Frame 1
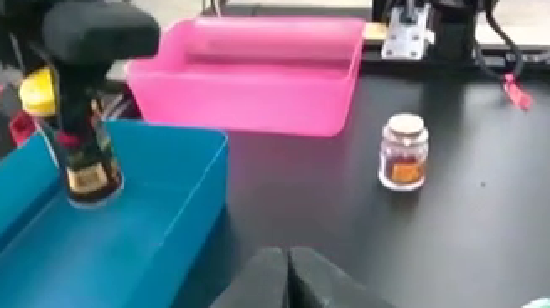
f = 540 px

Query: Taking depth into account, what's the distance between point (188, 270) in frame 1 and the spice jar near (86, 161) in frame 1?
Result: From point (188, 270) in frame 1 to the spice jar near (86, 161) in frame 1 it is 11.7 centimeters.
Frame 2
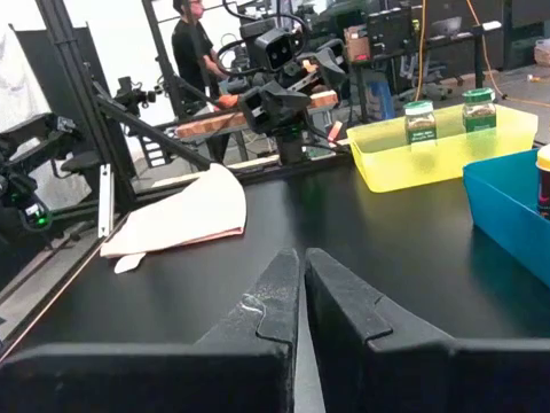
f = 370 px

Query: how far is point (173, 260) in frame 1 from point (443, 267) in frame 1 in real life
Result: distance from point (443, 267) in frame 1 to point (173, 260) in frame 1 is roughly 20.5 centimeters
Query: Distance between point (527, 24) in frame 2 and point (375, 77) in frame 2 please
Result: The direct distance between point (527, 24) in frame 2 and point (375, 77) in frame 2 works out to 220.9 centimeters.
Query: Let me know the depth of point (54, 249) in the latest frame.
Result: The distance from the camera to point (54, 249) in the latest frame comes out to 301.7 centimeters.
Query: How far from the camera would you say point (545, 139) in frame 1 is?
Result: The camera is separated from point (545, 139) in frame 1 by 56.2 centimeters.
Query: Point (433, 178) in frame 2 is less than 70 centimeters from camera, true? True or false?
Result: True
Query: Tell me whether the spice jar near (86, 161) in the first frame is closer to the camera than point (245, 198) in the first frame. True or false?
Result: True
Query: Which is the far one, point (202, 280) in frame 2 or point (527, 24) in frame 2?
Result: Measured from the camera, the farther of point (202, 280) in frame 2 and point (527, 24) in frame 2 is point (527, 24) in frame 2.
